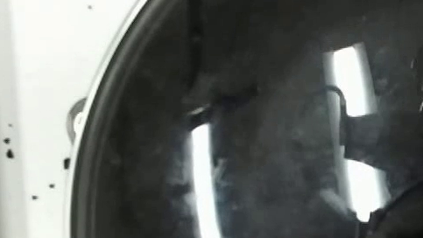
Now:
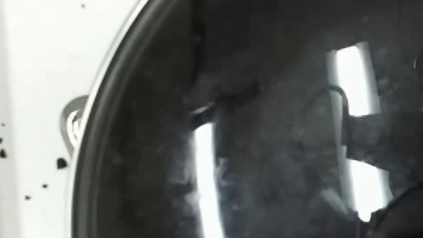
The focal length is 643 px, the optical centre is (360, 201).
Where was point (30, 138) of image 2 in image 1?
[37, 138]
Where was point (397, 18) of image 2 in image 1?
[403, 20]
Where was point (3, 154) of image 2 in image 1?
[10, 154]
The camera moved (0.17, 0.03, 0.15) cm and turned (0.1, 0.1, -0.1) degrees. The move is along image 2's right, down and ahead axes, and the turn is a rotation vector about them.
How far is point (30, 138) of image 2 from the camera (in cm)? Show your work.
In image 1: (37, 138)
Lens distortion: small
Corrected for the turn = (37, 138) rotated by (-0.1, -0.1, 0.1) degrees = (36, 139)
Shift in x = 36 - 30 = 6 px, too small to triangulate
Depth ≈ 33.0 cm
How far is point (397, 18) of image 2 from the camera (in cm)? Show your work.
In image 1: (403, 20)
Lens distortion: small
Corrected for the turn = (403, 20) rotated by (-0.1, -0.1, 0.1) degrees = (402, 21)
Shift in x = 402 - 397 = 5 px, too small to triangulate
Depth ≈ 19.8 cm
